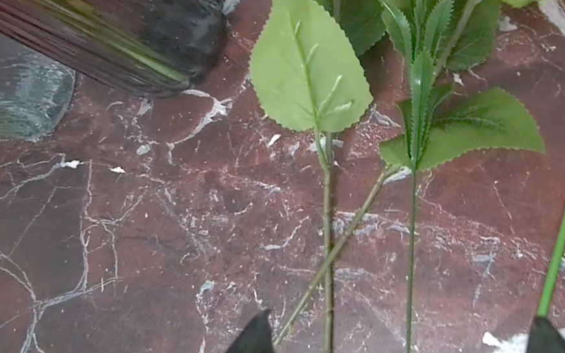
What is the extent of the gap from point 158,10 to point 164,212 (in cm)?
14.0

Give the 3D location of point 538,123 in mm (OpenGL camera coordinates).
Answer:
(147, 26, -227)

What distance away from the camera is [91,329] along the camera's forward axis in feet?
1.303

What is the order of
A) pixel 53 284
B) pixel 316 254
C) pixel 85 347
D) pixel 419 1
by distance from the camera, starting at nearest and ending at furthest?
pixel 419 1
pixel 316 254
pixel 85 347
pixel 53 284

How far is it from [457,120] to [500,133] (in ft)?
0.083

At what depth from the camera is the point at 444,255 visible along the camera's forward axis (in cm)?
25.5

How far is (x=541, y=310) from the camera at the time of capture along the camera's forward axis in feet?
0.728

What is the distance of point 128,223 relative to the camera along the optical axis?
0.389m

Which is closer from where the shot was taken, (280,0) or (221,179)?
(280,0)

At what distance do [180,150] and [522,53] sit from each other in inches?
10.20

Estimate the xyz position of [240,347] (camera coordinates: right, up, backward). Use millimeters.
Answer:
(-6, -29, -94)

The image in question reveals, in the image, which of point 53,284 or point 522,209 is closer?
point 522,209

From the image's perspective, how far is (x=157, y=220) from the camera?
0.374 meters

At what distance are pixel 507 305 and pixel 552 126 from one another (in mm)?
97

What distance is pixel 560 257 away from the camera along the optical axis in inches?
8.56

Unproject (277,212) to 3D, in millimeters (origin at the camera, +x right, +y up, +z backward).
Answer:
(-1, -21, -318)

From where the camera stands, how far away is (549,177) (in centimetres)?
22.4

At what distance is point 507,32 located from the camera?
238 mm

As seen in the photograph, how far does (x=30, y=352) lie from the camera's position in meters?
0.429

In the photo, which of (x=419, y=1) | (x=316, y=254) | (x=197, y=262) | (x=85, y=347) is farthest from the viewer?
(x=85, y=347)

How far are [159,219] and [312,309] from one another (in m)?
0.140

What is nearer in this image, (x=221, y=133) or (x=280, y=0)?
(x=280, y=0)

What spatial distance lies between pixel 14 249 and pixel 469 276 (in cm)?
38.2
